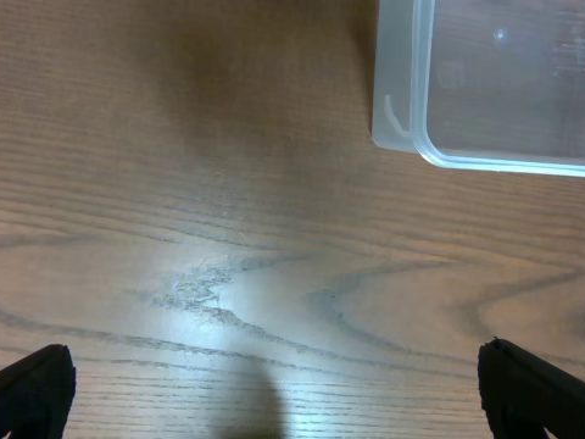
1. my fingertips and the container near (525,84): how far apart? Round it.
28 cm
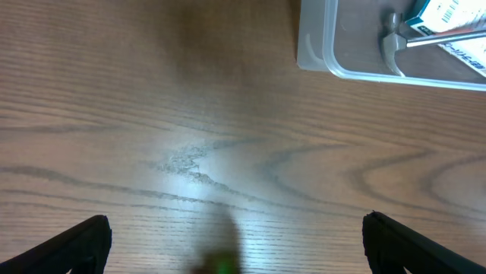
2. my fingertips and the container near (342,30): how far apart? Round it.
24 cm
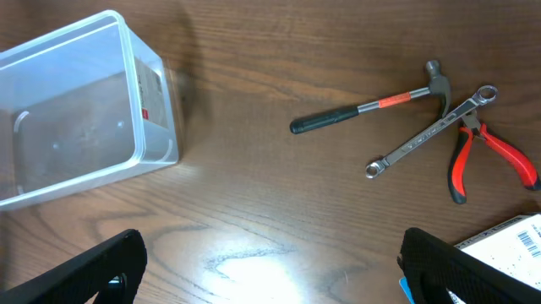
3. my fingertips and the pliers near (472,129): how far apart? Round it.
30 cm
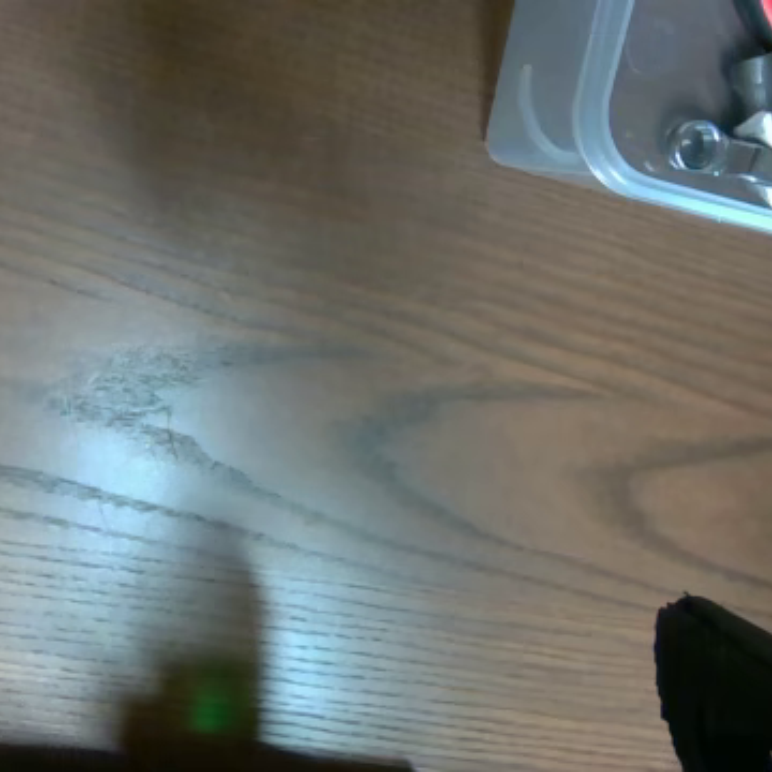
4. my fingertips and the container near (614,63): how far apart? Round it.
14 cm
